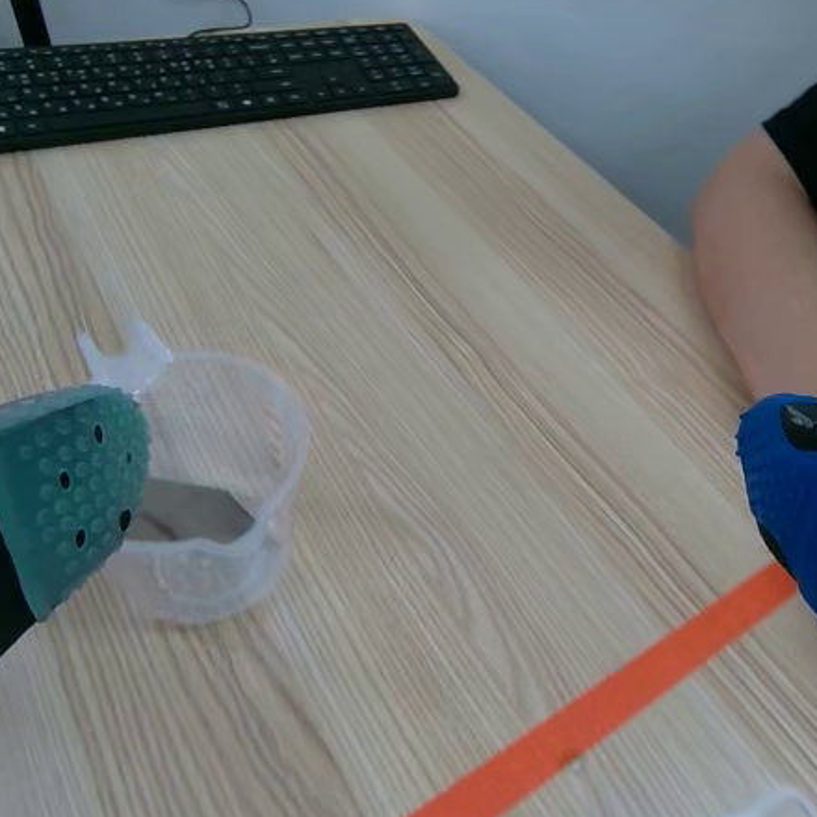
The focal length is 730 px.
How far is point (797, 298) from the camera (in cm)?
45.3
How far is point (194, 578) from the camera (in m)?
0.27
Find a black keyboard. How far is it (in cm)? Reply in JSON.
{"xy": [6, 99], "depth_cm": 50.9}
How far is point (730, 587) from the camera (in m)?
0.37
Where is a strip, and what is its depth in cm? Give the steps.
Position in the image: (455, 814)
Edges: (570, 703), (597, 741)
Apparent size = √((597 − 570)² + (741 − 703)²) = 47 px
Physical size ≈ 1.9 cm
Distance = focal length × physical size ÷ apparent size = 730 × 1.9 ÷ 47 = 29.5 cm
